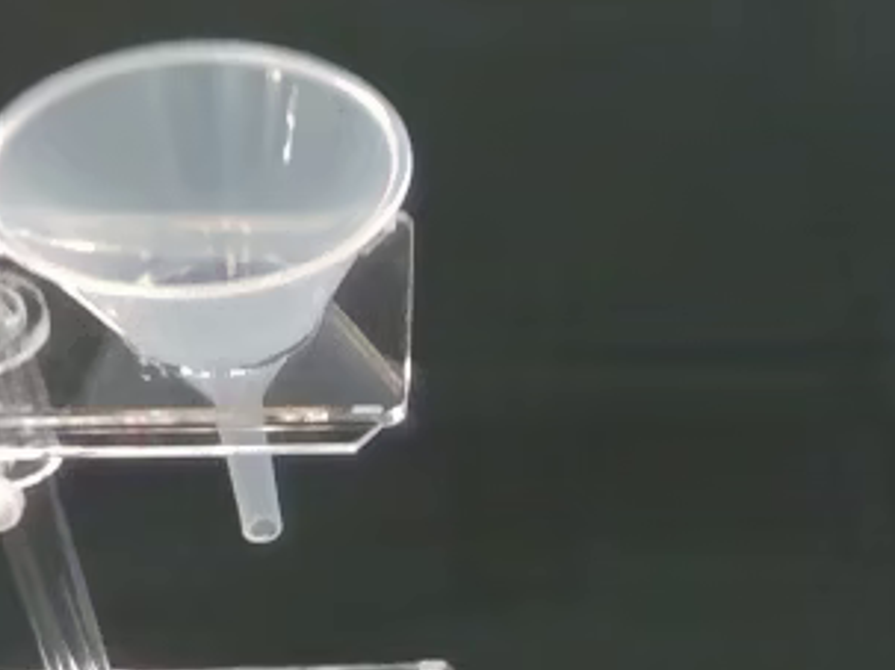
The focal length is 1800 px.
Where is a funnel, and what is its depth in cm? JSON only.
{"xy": [199, 187], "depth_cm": 40.2}
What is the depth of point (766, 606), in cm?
60.2
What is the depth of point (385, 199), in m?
0.372
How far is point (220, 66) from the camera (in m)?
0.394
